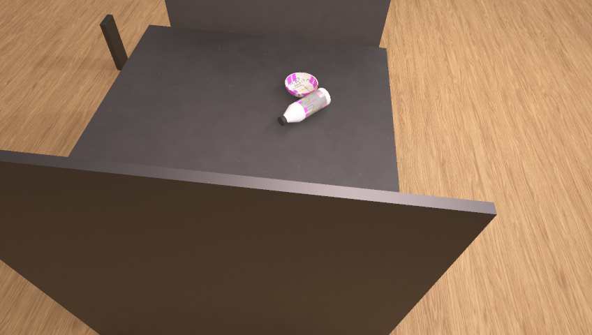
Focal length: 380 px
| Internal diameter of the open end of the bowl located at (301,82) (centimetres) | 10 cm |
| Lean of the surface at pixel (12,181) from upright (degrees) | 0° |
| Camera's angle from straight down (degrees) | 38° |
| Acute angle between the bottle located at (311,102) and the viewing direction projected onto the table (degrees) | 45° |
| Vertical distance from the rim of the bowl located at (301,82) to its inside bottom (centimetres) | 3 cm |
